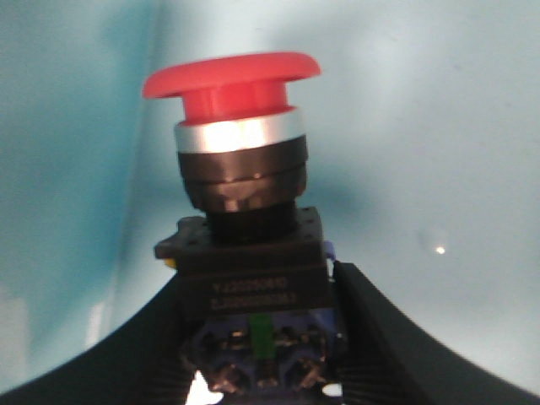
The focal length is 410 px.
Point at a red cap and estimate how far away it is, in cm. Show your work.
Position in the image: (233, 88)
Edges: (228, 57), (236, 118)
Apparent size = sqrt((236 - 228)**2 + (118 - 57)**2) = 62 px
Actual size ~ 1.2 cm
Distance from the camera = focal length * actual size / apparent size = 410 * 1.2 / 62 = 7.9 cm
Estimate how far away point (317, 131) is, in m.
0.161
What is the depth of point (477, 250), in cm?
15.8
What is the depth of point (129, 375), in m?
0.063
